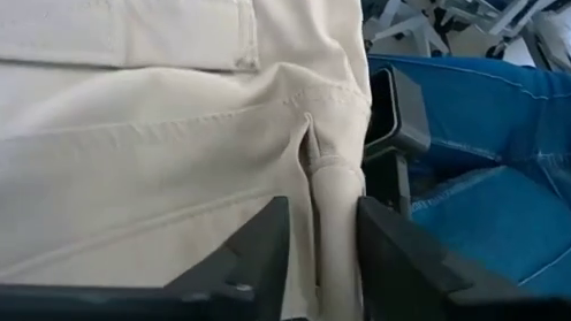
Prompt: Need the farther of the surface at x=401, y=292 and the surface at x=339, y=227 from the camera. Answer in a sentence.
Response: The surface at x=339, y=227 sits farther back.

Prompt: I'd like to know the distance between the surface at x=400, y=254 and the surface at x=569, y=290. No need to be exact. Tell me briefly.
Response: Around 52 cm, point to point.

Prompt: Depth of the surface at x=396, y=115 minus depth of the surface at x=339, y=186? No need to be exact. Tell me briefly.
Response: Looks like 8 cm.

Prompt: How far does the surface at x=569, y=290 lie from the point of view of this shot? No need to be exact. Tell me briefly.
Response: Roughly 46 cm from the viewpoint.

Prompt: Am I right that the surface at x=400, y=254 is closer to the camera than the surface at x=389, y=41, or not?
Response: yes

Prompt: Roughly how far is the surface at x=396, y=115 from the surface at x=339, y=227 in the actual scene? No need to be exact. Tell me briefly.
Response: About 10 cm.

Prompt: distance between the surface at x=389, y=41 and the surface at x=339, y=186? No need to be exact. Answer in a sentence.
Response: I get 202 cm.

